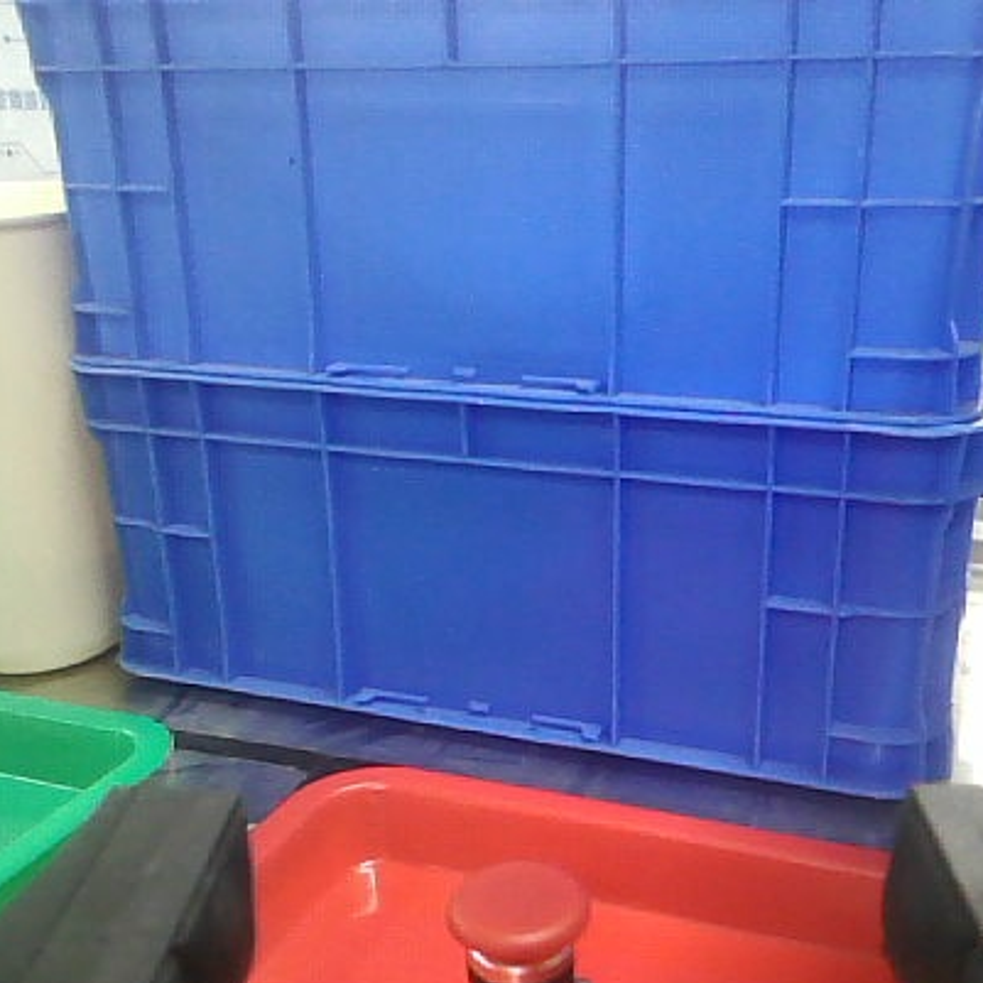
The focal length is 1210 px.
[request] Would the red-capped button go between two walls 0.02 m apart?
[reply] no
